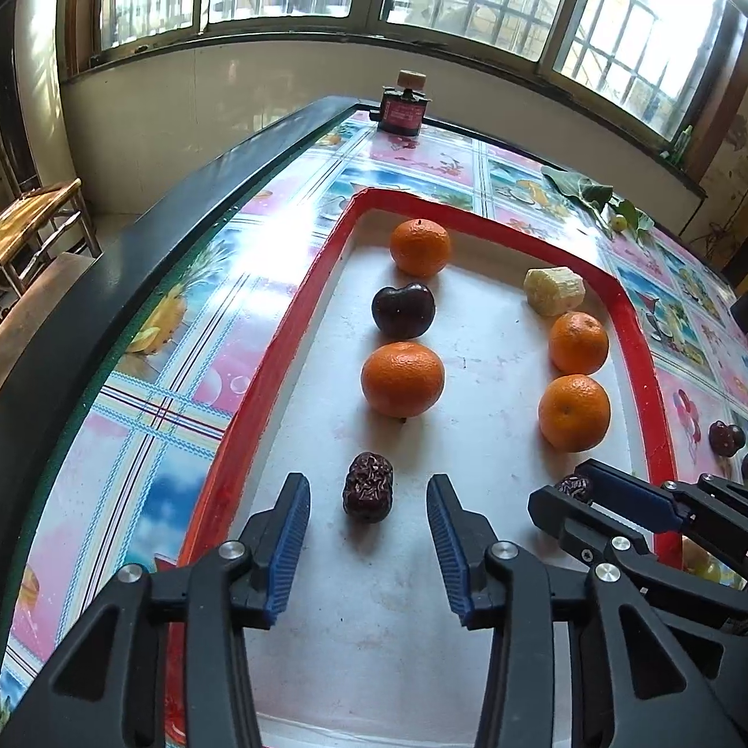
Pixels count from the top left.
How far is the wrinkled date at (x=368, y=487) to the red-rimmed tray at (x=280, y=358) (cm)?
Roughly 6 cm in a straight line.
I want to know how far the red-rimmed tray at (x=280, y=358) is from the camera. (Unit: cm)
14 cm from the camera.
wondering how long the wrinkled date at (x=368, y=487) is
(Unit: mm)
Roughly 26 mm at its longest.
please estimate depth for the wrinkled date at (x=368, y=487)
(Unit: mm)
That's 120 mm.
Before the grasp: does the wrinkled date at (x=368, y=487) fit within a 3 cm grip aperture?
yes
